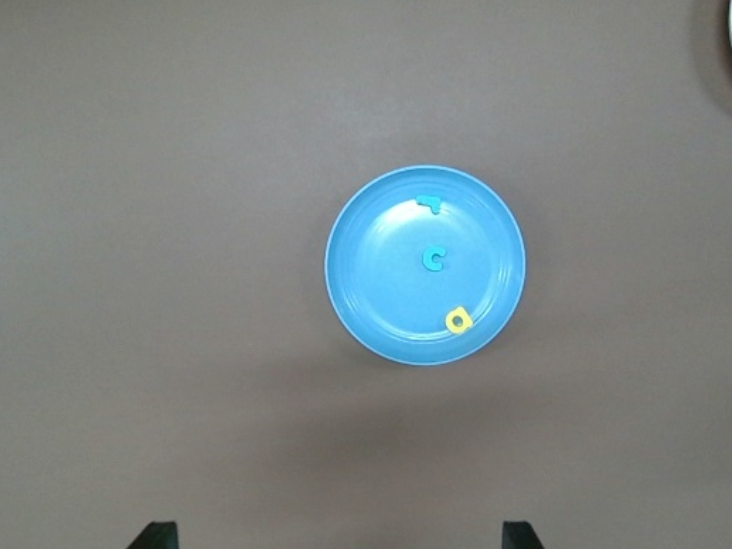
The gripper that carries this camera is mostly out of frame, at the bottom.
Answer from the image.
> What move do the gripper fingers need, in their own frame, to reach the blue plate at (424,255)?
Roughly 5.7 cm right, 9.9 cm up and 40.2 cm forward.
